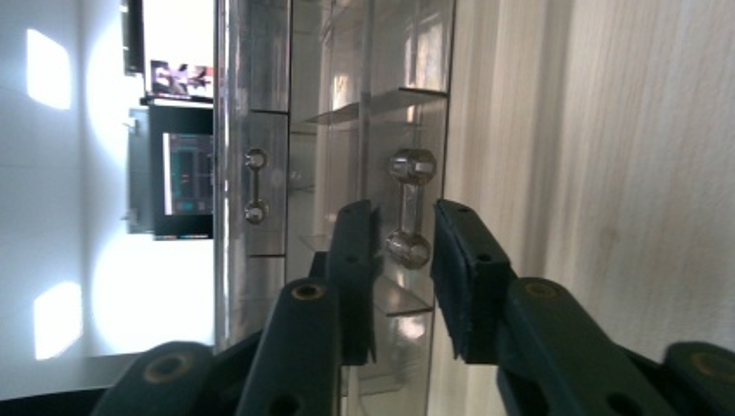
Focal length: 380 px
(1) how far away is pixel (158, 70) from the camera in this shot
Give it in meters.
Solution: 1.512 m
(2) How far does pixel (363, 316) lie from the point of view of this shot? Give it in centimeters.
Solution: 7.1 cm
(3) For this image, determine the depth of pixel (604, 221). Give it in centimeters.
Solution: 10.1 cm
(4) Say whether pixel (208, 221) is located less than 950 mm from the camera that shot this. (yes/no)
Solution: No
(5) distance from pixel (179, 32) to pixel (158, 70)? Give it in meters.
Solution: 0.174 m
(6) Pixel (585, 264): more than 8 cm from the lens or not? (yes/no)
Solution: Yes
